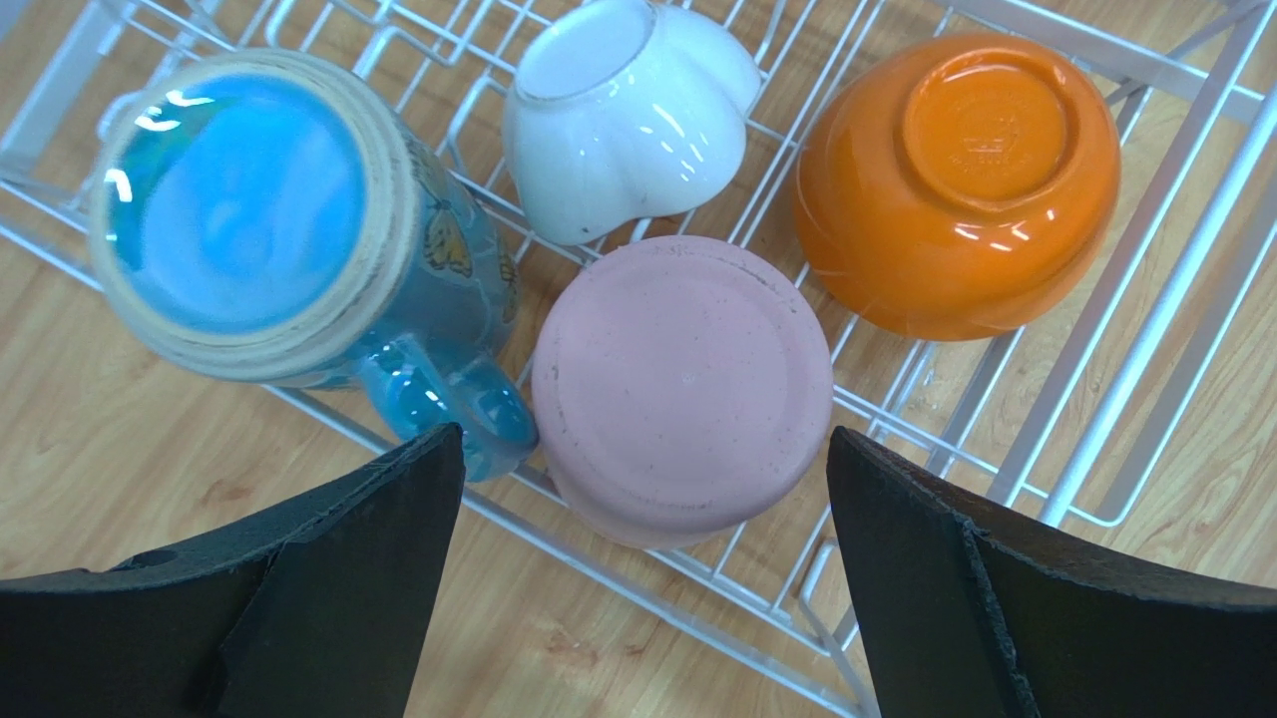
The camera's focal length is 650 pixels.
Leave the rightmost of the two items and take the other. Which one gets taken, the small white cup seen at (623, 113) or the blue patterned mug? The blue patterned mug.
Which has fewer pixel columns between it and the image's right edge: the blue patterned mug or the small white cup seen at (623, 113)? The small white cup.
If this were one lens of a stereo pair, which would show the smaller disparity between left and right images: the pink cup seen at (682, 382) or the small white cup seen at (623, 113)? The small white cup.
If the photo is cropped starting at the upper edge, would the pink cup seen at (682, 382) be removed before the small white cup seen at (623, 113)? No.
